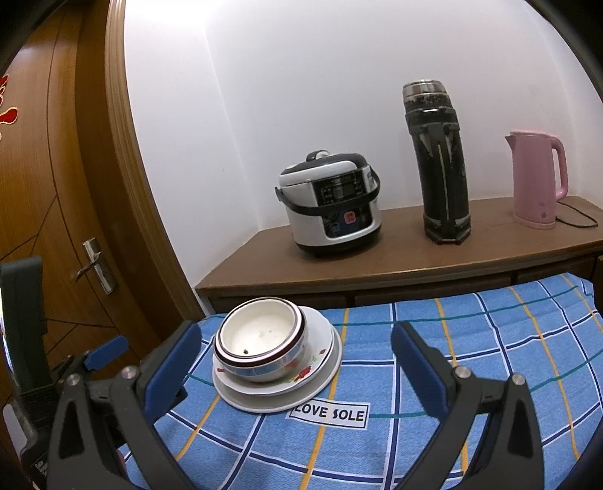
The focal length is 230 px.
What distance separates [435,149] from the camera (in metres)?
0.314

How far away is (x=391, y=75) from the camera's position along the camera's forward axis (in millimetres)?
490

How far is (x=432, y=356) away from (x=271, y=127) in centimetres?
78.8

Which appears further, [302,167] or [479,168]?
[479,168]

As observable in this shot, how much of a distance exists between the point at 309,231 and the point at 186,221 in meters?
0.316

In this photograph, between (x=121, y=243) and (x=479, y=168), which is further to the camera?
(x=479, y=168)

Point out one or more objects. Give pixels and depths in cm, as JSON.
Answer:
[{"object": "blue checked cloth", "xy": [467, 349], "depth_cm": 23.9}, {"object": "rice cooker", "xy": [330, 204], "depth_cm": 42.9}]

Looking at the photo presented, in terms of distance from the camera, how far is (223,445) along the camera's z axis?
8.65 inches

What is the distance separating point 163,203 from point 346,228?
0.417 metres

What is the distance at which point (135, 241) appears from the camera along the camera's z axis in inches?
16.95

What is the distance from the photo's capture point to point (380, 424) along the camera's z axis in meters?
0.204

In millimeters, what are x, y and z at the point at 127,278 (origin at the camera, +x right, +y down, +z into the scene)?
(-469, 58, 524)

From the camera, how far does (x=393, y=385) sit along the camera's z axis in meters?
0.246

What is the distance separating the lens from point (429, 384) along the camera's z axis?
6.7 cm

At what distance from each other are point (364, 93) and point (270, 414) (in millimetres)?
808

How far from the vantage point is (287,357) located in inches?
10.00

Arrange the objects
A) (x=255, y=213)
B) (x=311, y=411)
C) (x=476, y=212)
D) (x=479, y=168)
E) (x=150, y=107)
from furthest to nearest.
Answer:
(x=255, y=213), (x=479, y=168), (x=476, y=212), (x=150, y=107), (x=311, y=411)

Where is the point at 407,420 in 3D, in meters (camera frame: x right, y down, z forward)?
(0.132, 0.189, 0.195)
